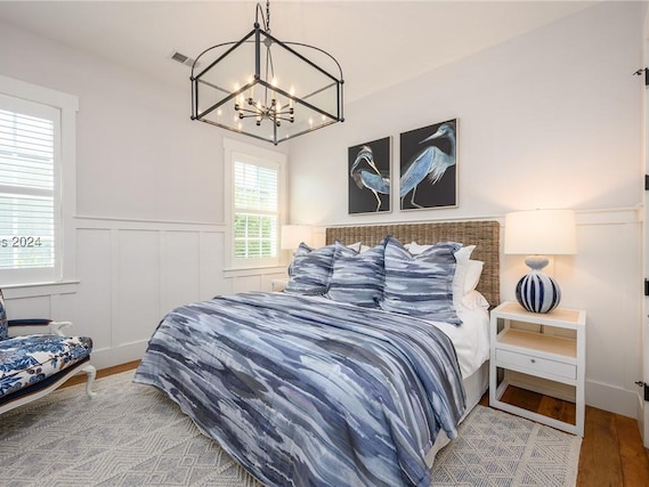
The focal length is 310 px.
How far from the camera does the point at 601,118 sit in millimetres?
2219

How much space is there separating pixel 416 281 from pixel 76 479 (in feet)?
7.19

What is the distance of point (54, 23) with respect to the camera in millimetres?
2363

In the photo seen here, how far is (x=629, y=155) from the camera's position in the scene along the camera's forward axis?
6.98 feet

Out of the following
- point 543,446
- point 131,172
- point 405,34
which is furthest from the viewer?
point 131,172

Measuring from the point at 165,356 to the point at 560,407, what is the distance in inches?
110

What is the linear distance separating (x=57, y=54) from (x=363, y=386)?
3.53 metres

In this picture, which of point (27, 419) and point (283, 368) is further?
point (27, 419)

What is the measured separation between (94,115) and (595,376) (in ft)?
15.0

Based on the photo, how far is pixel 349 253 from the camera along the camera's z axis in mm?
2786

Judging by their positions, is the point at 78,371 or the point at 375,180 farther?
the point at 375,180

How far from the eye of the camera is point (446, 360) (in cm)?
170

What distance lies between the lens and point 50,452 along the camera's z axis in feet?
5.51

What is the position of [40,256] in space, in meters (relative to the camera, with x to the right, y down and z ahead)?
(-2.37, 0.11, 2.52)

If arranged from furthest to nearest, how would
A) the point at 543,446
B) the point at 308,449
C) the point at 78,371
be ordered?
the point at 78,371
the point at 543,446
the point at 308,449

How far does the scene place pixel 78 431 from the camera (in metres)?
1.86

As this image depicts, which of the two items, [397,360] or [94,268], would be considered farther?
[94,268]

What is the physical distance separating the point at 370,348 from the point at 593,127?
230 cm

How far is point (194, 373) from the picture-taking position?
191cm

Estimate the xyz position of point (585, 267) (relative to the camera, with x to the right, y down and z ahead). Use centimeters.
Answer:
(189, 17, 229)

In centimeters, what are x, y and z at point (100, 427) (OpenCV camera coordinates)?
(-141, 116, 191)

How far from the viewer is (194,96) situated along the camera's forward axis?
73.1 inches

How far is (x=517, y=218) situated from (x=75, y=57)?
12.8ft
